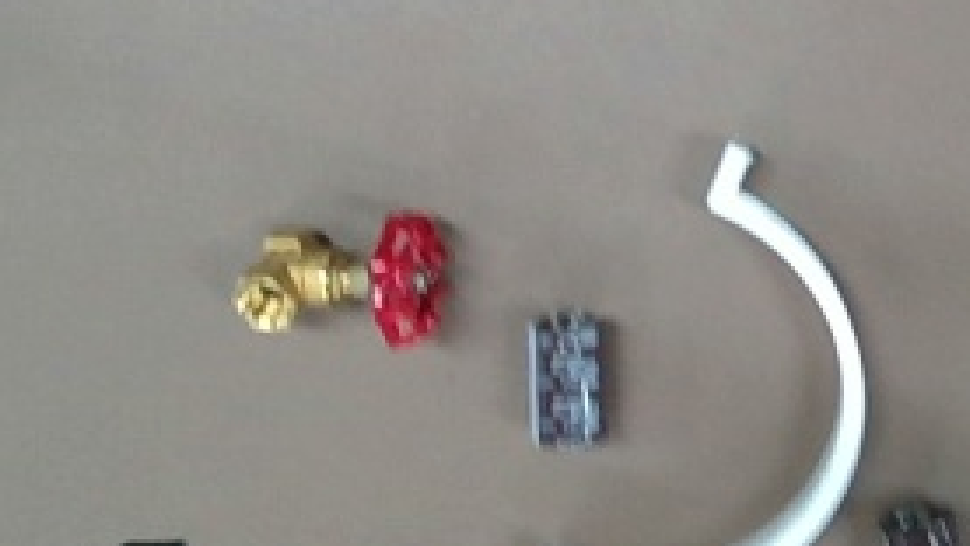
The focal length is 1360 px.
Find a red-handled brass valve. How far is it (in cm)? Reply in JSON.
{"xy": [302, 271], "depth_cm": 51.8}
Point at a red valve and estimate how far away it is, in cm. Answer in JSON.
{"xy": [411, 250], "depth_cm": 50.6}
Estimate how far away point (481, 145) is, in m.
0.540
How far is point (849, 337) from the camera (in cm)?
50.9
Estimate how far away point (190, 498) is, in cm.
55.3
